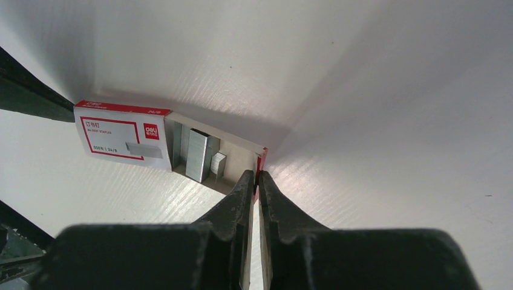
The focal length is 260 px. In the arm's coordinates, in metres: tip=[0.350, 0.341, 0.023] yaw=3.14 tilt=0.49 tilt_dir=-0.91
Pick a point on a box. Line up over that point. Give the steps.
Box: pixel (143, 136)
Spot straight below the gripper: (261, 164)
Gap right in the picture ≈ -0.068 m
Gap up in the picture ≈ 0.017 m
Picture right, in the arm's axes = (cos(yaw), sin(yaw)) = (cos(3.14), sin(3.14)) = (-1.000, 0.002)
Picture up, in the arm's axes = (-sin(yaw), cos(yaw)) = (-0.002, -1.000)
Move = gap right × picture right + gap up × picture up = -0.068 × (-1.000, 0.002) + 0.017 × (-0.002, -1.000) = (0.068, -0.017) m
New position = tip + move = (0.350, 0.341) + (0.068, -0.017) = (0.418, 0.324) m
Length of the move = √(0.068² + (-0.017)²) = 0.070 m
Already lined up (within 0.02 m)? 0.070 ≥ 0.02, so no
